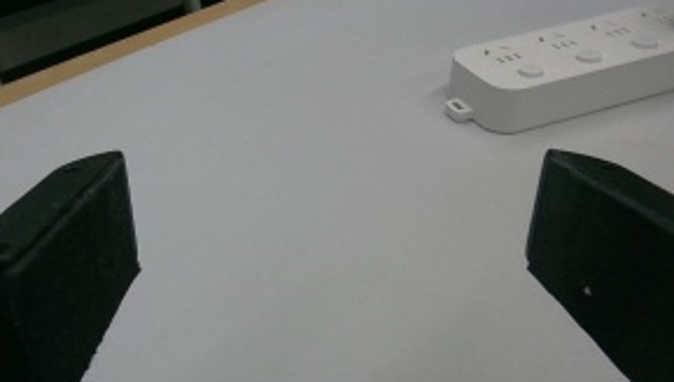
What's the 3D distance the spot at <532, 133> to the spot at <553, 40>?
about 7.7 cm

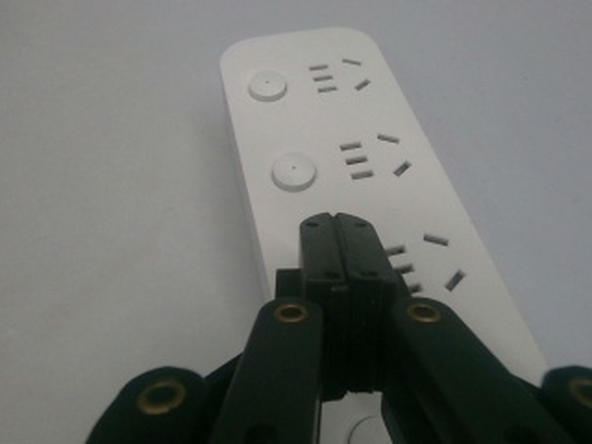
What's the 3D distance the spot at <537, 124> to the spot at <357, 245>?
about 16.2 cm

